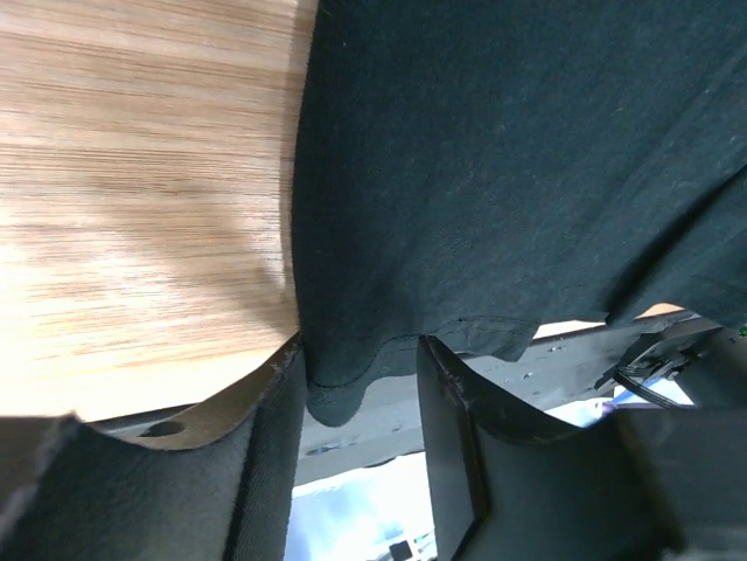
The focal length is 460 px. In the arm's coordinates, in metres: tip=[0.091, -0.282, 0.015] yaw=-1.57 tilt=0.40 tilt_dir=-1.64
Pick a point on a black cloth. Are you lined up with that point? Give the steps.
Black cloth: pixel (515, 166)
Going straight down, the gripper lands at: (364, 339)
Offset right in the picture ≈ 0.043 m
Offset up in the picture ≈ 0.055 m
Picture right, in the arm's axes = (cos(yaw), sin(yaw)) = (cos(-1.57), sin(-1.57)) = (0.001, -1.000)
Picture up, in the arm's axes = (-sin(yaw), cos(yaw)) = (1.000, 0.001)
Move = offset right × picture right + offset up × picture up = 0.043 × (0.001, -1.000) + 0.055 × (1.000, 0.001) = (0.055, -0.043) m
Goal = tip + move = (0.091, -0.282) + (0.055, -0.043) = (0.146, -0.325) m
Distance to move = √(0.055² + (-0.043)²) = 0.070 m
Lined up (within 0.02 m)? 0.070 ≥ 0.02, so no
